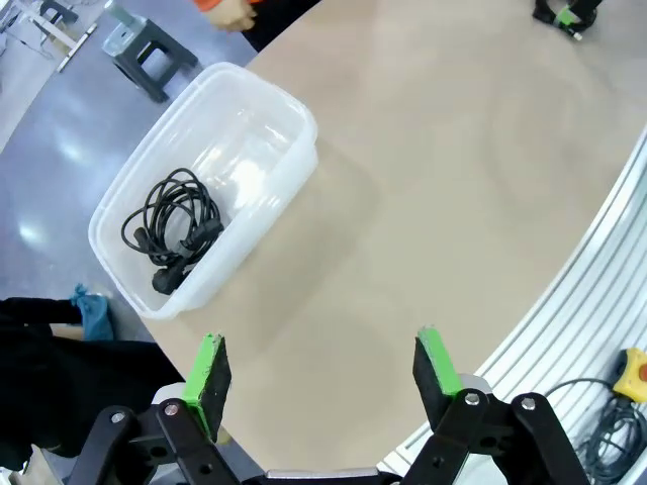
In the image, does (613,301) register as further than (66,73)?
No

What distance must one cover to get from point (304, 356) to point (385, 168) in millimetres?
281

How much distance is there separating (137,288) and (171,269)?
5.5 cm

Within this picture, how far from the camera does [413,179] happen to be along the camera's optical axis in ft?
1.597

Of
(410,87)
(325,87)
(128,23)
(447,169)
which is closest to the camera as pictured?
(447,169)

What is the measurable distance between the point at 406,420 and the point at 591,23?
736 millimetres

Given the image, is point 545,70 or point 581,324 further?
point 581,324

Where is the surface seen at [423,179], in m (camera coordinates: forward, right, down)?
(0.484, 0.139, -0.096)

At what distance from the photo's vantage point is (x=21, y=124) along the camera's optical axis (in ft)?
7.542

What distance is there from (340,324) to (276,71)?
1.403 feet

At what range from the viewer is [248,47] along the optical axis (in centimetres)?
173.1

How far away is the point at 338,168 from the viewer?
51.6 centimetres

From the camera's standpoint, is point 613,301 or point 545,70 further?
point 613,301

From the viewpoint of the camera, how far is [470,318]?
43.9 cm

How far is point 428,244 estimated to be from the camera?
468mm

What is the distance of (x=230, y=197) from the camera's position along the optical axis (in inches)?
21.30

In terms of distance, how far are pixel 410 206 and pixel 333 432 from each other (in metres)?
0.324

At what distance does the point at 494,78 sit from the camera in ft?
1.584

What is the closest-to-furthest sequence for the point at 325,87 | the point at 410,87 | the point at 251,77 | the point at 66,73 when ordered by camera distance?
the point at 251,77
the point at 410,87
the point at 325,87
the point at 66,73

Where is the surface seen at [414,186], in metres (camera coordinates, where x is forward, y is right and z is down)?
(0.485, 0.127, -0.086)

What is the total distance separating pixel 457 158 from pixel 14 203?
9.911ft

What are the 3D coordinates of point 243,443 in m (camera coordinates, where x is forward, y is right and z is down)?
(0.478, -0.115, 0.283)

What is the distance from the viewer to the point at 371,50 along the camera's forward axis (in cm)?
54.0
